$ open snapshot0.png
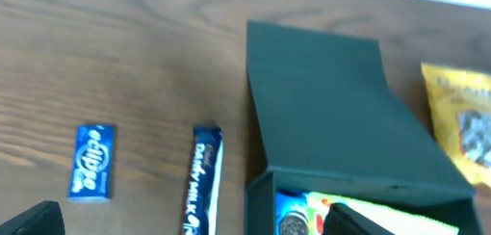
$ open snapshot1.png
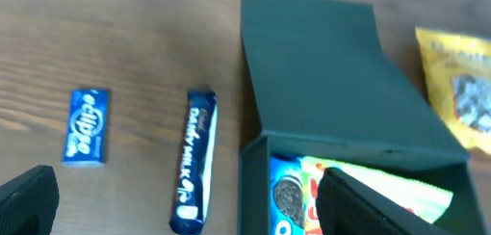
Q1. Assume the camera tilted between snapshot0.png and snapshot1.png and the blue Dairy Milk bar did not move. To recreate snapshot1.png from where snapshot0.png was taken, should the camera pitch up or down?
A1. down

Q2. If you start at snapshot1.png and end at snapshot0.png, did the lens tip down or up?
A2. up

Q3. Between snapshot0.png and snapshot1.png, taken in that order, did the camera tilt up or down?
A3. down

